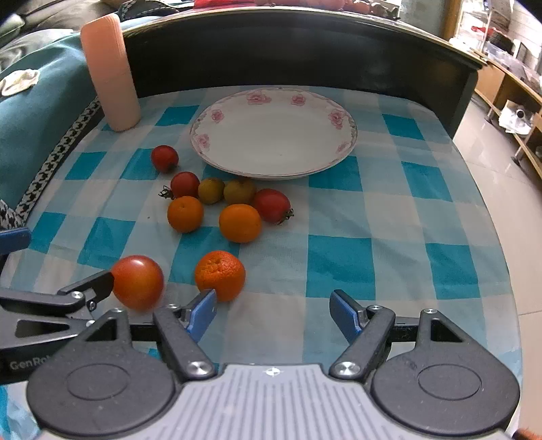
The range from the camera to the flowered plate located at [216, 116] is 28.7 cm.
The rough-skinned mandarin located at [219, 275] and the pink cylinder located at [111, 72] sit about 31.8 cm from each other.
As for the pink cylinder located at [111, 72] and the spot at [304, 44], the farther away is the spot at [304, 44].
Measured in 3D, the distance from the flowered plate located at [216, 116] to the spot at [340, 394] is 31.4 cm.
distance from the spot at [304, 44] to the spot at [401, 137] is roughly 19.8 cm
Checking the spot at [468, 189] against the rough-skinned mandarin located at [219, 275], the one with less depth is the rough-skinned mandarin located at [219, 275].
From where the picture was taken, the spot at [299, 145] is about 27.2 cm away.
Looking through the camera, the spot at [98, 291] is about 12.7 cm away.
